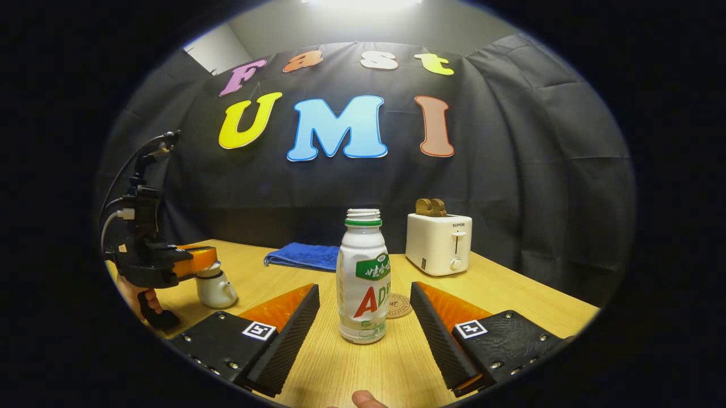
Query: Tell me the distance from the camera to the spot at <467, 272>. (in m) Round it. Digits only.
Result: 0.40
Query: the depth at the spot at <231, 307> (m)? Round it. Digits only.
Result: 0.21
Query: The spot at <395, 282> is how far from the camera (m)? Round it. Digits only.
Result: 0.39
